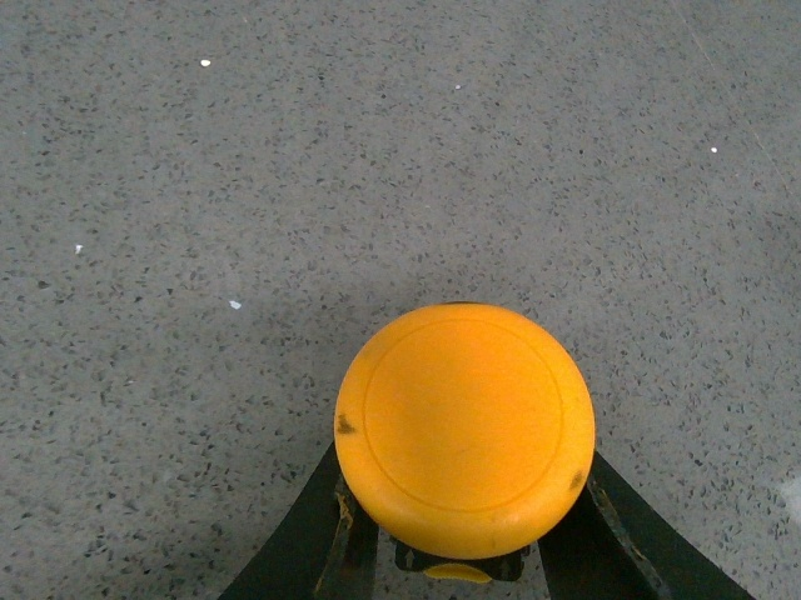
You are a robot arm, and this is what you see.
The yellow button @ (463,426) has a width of 1.5 inches.
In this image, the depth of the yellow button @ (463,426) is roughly 2.7 inches.
